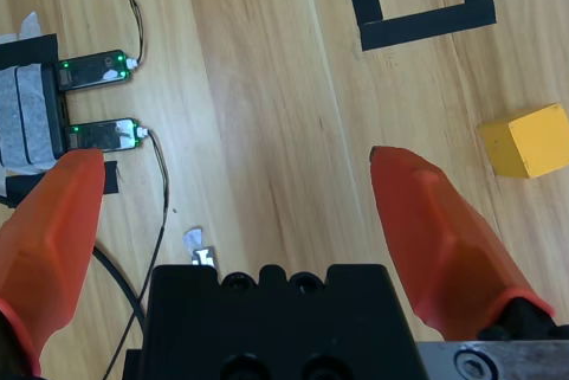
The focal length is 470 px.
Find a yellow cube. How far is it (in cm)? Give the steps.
Location: (534, 142)
Edge pixels: (520, 113), (542, 174)
Size in pixels = √((542 - 520)² + (174 - 113)²) = 65 px
Physical size ≈ 4.3 cm
Distance from the camera = focal length × physical size / size in pixels = 470 × 4.3 / 65 = 31.1 cm
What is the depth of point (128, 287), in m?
0.351
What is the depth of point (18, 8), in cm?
36.5
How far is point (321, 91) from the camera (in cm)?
35.2
